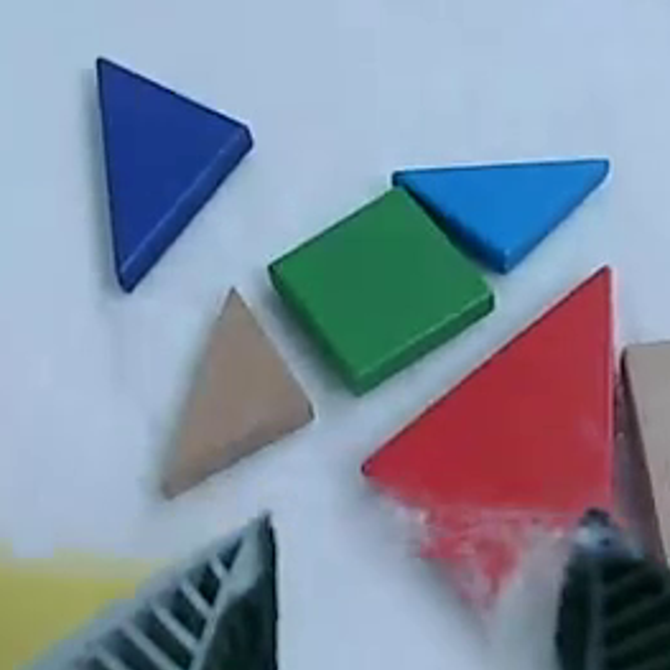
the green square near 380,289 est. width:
3.3 cm
